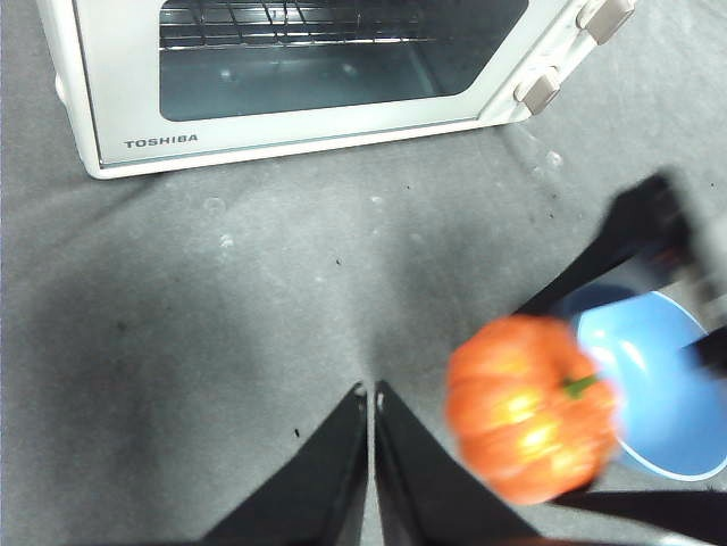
Gripper needs to go left or right to reach the blue bowl located at x=673, y=410? It's right for the blue bowl located at x=673, y=410.
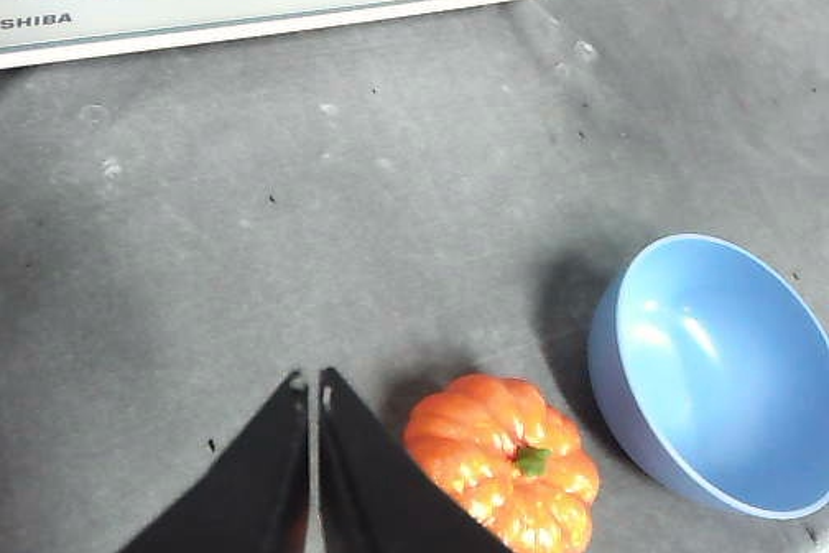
Gripper needs to go left or right to reach the pumpkin located at x=487, y=438? It's right for the pumpkin located at x=487, y=438.
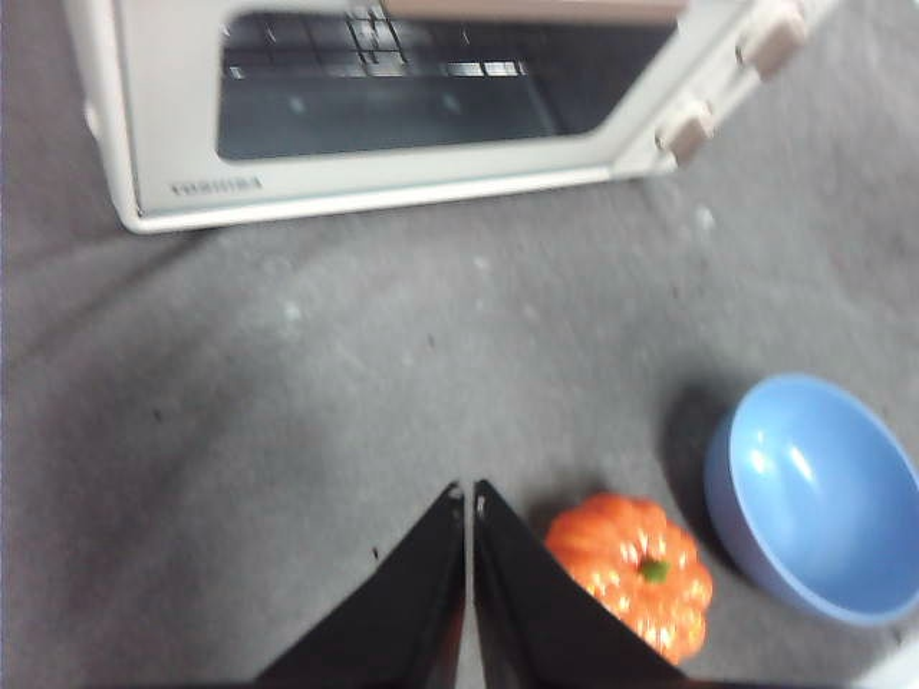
Gripper needs to go left or right to reach the blue bowl located at x=812, y=487? It's right for the blue bowl located at x=812, y=487.
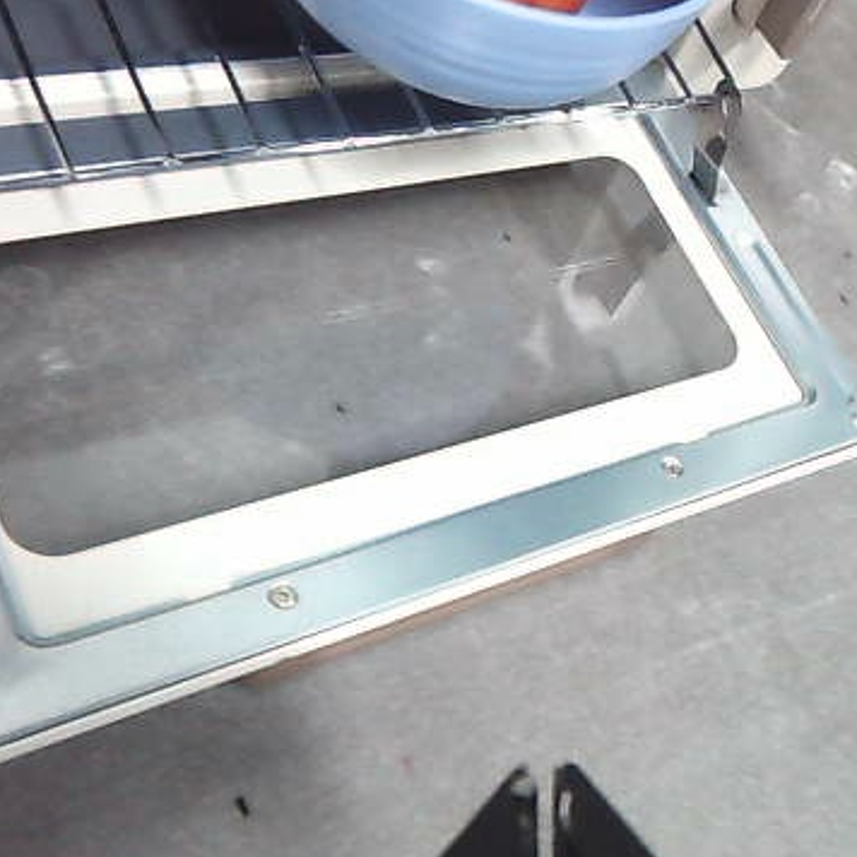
Gripper needs to go left or right to reach the blue bowl located at x=468, y=44? It's left for the blue bowl located at x=468, y=44.
